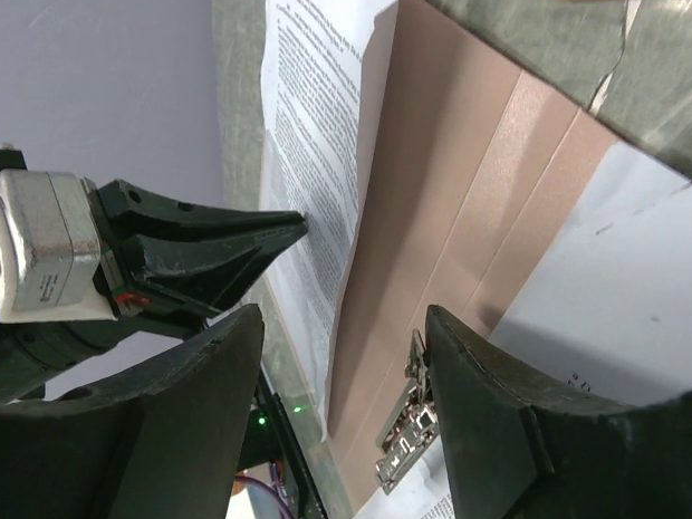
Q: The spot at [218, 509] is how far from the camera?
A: about 4.1in
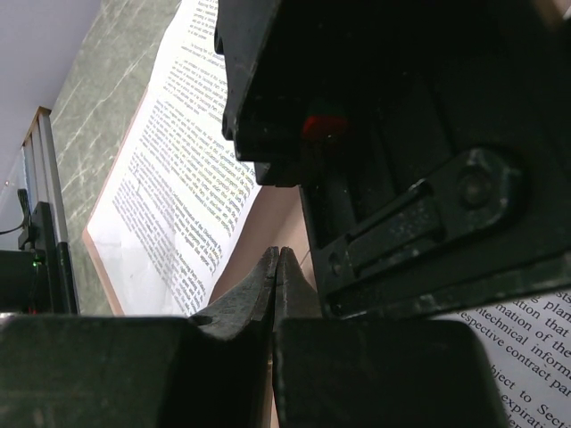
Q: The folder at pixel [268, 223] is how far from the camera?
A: about 7.1in
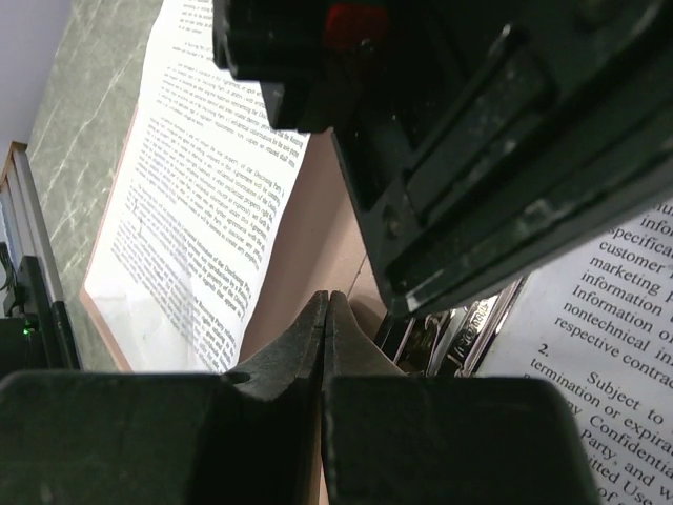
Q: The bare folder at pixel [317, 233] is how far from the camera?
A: about 6.5in
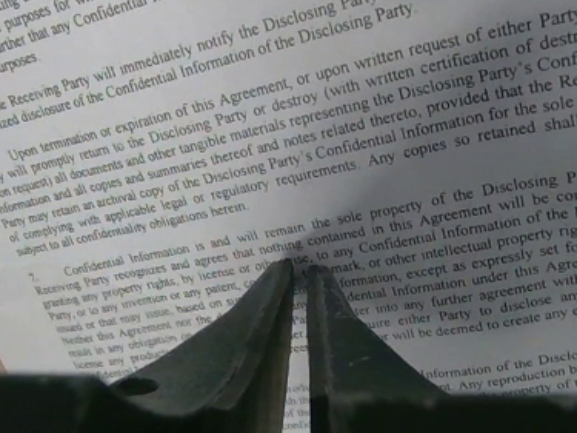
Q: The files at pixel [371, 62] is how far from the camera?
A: about 5.0in
